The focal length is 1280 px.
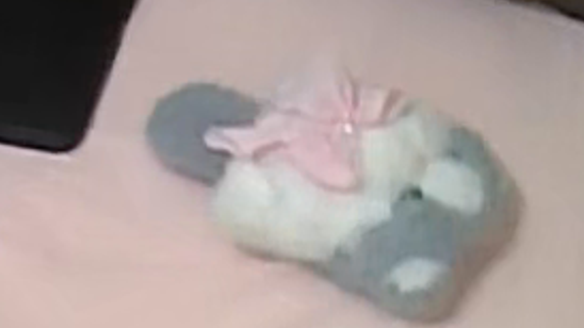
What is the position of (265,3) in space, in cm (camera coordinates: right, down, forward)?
(-1.5, -9.3, 74.3)

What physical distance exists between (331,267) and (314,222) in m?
0.023

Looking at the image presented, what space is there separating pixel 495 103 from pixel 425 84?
3.9 centimetres

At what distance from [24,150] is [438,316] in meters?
0.230

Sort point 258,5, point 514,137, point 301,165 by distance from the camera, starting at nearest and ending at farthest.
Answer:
point 301,165 → point 514,137 → point 258,5

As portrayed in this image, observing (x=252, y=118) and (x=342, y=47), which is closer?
(x=252, y=118)

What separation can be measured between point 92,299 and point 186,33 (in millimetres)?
191

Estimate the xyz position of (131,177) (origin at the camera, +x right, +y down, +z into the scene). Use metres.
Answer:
(-0.081, 0.007, 0.649)

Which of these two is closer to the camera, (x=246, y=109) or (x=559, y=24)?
(x=246, y=109)

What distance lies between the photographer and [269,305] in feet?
1.967

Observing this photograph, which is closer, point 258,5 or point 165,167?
point 165,167

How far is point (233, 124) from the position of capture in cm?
60.9

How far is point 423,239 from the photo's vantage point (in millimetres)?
582

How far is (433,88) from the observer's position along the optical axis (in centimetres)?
68.6

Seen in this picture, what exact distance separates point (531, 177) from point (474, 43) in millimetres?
102

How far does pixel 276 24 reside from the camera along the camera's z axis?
73.1 centimetres

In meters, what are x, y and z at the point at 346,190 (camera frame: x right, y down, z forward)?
(0.025, 0.012, 0.584)

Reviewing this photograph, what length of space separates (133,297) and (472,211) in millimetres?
163

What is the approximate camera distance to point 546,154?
2.170 ft

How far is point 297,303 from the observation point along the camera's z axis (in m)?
0.600

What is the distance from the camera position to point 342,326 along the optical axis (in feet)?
1.949

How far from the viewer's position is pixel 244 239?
0.611 meters

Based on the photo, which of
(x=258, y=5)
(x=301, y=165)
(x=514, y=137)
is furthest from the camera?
(x=258, y=5)
